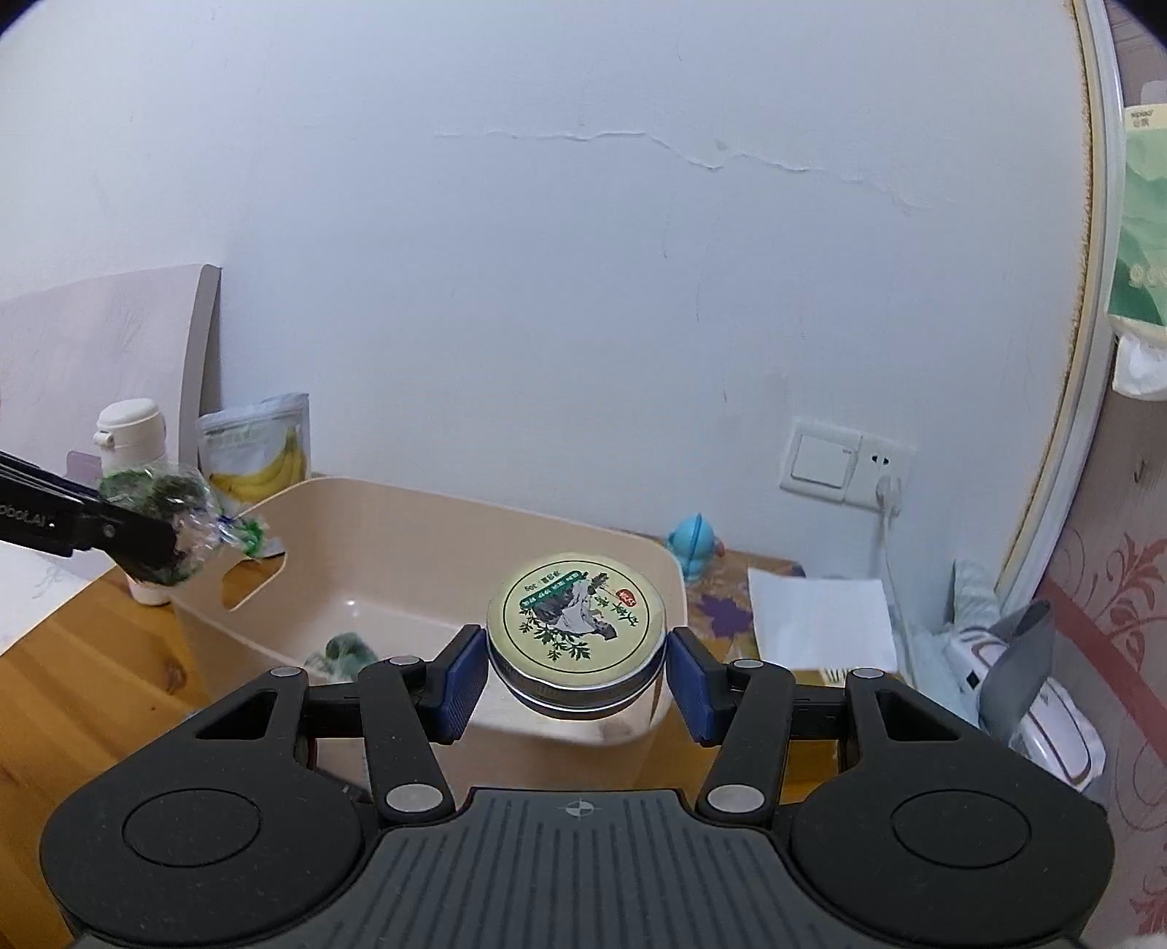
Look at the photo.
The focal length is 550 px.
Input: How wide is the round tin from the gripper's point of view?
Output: 45 mm
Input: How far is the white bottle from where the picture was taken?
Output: 321 mm
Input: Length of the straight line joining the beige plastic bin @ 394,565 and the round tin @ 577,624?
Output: 328 mm
